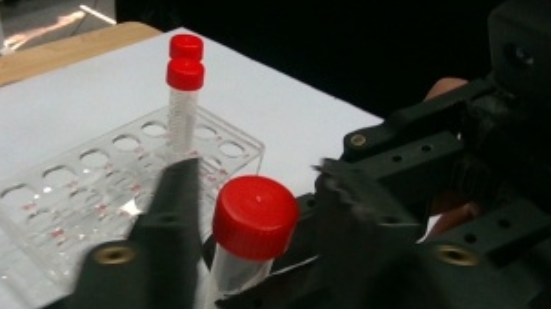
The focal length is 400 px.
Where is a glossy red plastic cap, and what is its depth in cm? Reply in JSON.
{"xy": [255, 215], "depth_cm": 9.6}
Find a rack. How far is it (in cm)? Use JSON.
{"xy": [111, 186], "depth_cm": 22.1}
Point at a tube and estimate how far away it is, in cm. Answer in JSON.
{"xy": [239, 260], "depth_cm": 10.1}
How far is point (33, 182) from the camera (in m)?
0.21
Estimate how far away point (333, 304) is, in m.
0.11
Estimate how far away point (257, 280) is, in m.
0.11
